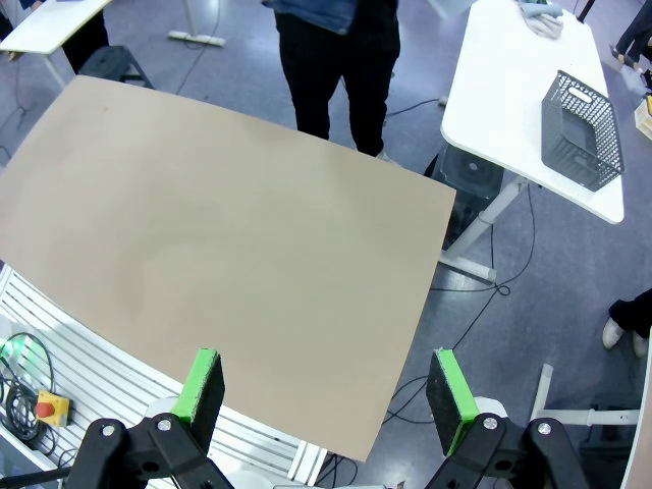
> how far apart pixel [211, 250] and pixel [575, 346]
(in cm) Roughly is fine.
roughly 177cm
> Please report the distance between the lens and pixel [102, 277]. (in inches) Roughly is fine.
roughly 27in
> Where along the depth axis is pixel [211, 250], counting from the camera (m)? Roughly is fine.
roughly 0.71m
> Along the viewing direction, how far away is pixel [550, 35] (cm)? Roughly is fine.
roughly 106cm
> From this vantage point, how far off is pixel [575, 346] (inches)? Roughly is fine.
roughly 60in
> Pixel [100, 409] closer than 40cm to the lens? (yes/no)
no
